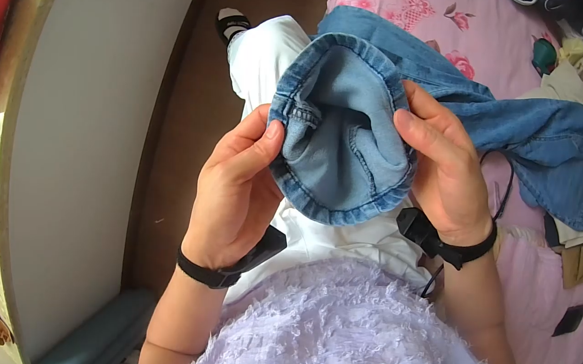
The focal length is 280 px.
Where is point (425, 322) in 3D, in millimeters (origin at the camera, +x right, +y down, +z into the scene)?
(133, 135, 224)

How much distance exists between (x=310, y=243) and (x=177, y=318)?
0.686ft

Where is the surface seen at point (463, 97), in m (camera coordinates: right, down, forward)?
(0.317, -0.147, 0.426)

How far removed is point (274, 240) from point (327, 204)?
69mm

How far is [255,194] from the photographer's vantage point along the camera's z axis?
0.245m

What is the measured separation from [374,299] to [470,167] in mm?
174

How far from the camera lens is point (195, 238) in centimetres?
21.9

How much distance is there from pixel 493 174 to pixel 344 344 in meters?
0.477

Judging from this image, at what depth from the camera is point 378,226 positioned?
0.361m

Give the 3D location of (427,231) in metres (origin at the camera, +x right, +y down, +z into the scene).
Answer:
(0.143, 0.052, 0.266)

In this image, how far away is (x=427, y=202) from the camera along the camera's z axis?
0.236 metres

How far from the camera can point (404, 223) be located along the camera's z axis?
28.9cm

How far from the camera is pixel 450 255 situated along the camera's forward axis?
234mm

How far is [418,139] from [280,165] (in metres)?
0.116

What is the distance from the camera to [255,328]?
244 millimetres

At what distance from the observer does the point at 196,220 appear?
0.701ft

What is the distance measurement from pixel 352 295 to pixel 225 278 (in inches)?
5.33

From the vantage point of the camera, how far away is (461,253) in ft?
0.732
